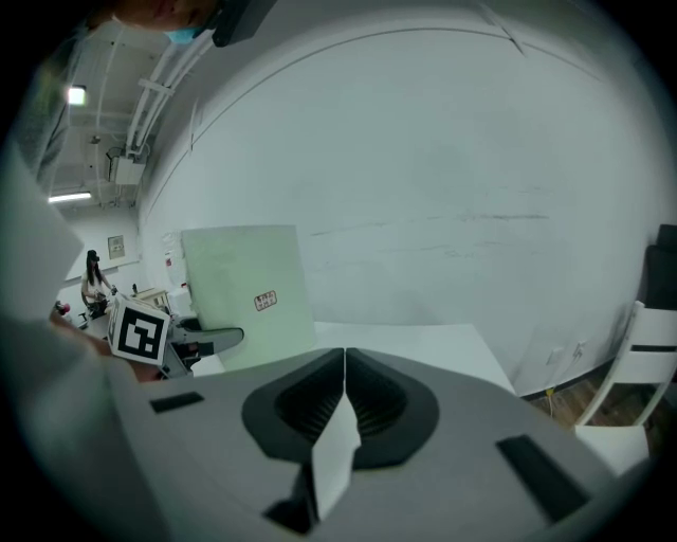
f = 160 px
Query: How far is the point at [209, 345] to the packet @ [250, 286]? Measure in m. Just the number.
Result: 0.122
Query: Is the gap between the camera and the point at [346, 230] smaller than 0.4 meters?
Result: No.
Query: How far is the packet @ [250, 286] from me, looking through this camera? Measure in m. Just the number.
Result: 0.268
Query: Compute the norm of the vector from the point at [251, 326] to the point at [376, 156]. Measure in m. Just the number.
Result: 0.677
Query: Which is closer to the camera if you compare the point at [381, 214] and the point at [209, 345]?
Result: point at [209, 345]
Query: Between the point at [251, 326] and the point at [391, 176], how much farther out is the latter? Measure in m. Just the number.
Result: 0.269
